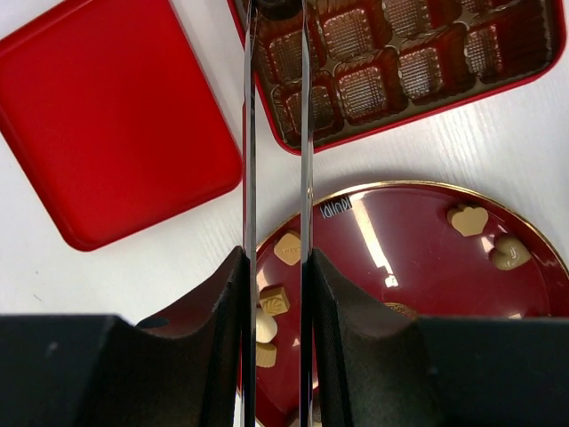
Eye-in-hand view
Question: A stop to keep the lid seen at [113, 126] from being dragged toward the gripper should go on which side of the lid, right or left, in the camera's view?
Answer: Right

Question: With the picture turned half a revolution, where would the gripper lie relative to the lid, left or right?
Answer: Left

